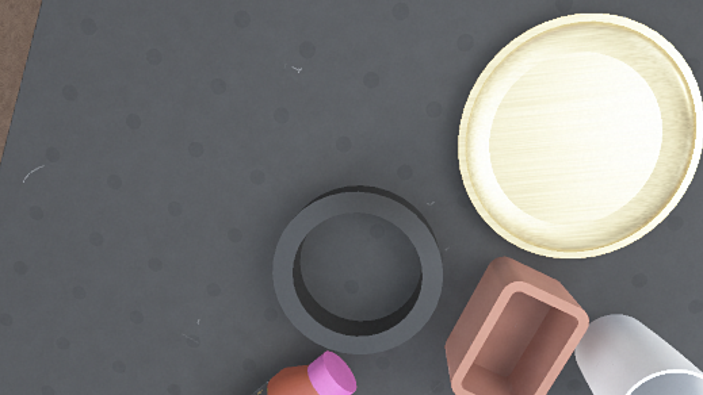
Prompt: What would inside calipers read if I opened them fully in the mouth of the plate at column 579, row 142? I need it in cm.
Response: roughly 12.7 cm

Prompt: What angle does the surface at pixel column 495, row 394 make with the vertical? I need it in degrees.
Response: roughly 1°

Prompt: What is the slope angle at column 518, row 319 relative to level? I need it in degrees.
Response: roughly 0°

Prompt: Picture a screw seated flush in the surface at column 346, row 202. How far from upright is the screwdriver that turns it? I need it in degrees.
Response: roughly 0°

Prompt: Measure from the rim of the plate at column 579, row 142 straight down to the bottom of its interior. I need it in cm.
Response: roughly 0.9 cm

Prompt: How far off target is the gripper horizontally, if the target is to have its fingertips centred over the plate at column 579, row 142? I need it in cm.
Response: roughly 14.4 cm

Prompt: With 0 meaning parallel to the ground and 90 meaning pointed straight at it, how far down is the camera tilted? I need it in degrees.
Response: roughly 79°

